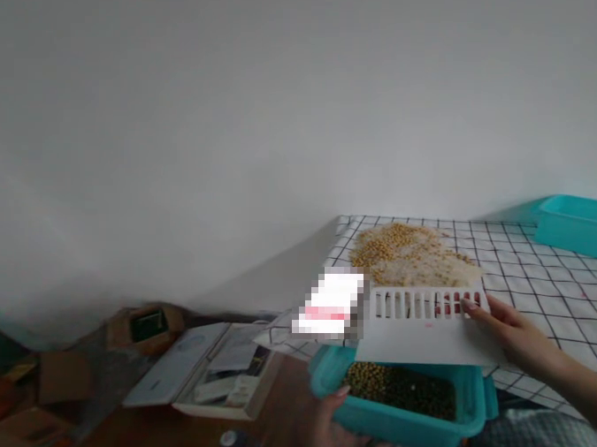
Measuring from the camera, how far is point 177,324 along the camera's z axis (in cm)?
130.0

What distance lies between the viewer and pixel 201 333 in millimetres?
1205

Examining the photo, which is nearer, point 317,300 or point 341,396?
point 341,396

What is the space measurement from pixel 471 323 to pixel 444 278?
0.453 feet

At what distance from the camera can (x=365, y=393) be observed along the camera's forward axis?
1.193ft

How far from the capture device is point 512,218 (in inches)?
22.26

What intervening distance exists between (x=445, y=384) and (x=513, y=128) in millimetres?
678

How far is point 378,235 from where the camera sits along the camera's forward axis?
57.5 cm

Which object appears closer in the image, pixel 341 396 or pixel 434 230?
pixel 341 396

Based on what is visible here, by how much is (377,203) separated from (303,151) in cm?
28.5

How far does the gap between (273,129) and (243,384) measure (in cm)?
102.6

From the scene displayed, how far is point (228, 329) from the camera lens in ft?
3.80

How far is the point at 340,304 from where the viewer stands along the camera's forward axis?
42.0cm

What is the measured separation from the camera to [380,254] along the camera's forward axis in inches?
19.59

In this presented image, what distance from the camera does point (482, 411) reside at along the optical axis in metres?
0.24

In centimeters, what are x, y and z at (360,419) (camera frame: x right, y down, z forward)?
(7.7, 33.1, 33.5)

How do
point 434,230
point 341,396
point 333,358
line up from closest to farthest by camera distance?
1. point 341,396
2. point 333,358
3. point 434,230

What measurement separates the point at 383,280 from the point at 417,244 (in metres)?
0.13

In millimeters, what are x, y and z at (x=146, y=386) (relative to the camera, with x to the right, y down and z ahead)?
(-468, 705, 1041)

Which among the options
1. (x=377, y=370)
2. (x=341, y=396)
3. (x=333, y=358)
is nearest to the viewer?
(x=341, y=396)

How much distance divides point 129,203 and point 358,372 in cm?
107.6

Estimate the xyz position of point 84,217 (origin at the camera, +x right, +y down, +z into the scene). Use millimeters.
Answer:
(-742, -23, 1260)
